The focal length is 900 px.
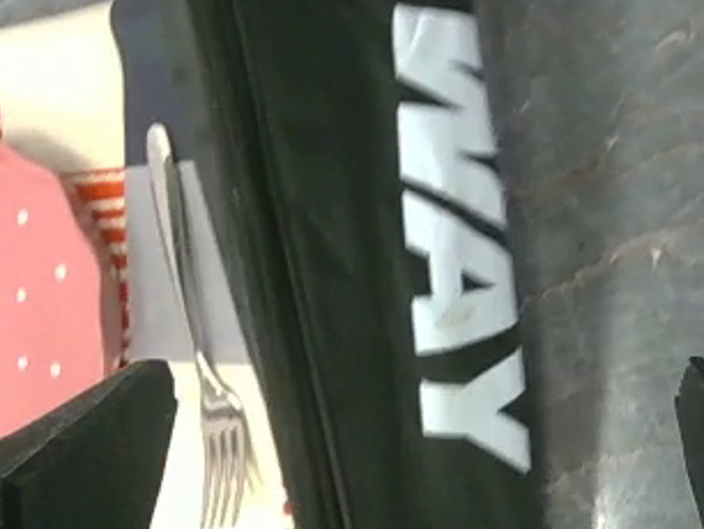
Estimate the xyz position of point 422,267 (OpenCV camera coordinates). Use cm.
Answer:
(2.1, 0.1, 26.6)

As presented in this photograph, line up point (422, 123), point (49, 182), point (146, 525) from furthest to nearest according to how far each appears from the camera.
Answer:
point (49, 182) > point (422, 123) > point (146, 525)

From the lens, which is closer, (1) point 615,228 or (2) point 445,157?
(2) point 445,157

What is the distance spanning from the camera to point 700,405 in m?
0.135

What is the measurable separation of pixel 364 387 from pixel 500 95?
155 mm

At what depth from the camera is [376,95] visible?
0.256 metres

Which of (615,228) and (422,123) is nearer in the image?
(422,123)

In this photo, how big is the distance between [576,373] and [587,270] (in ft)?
0.132

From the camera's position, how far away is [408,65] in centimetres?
26.2

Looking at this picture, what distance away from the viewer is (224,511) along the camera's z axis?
0.431 metres

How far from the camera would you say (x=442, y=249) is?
270 mm

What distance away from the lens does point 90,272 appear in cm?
45.5

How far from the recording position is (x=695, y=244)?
0.315 meters

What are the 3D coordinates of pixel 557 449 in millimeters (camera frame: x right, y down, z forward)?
(80, 72, 345)

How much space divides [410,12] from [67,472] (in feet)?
0.615

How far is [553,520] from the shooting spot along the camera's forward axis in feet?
1.136

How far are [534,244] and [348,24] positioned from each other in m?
0.136
